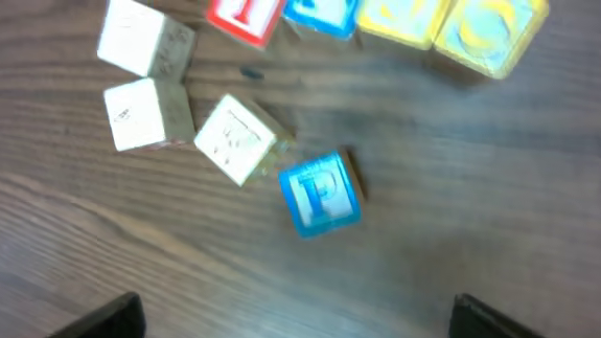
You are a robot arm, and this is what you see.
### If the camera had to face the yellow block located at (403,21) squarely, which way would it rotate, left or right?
right

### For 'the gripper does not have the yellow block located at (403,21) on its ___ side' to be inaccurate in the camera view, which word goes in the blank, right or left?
right

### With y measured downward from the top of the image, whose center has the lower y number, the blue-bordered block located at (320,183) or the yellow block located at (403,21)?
the yellow block

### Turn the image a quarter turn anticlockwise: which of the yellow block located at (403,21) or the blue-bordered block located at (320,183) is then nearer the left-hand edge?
the yellow block

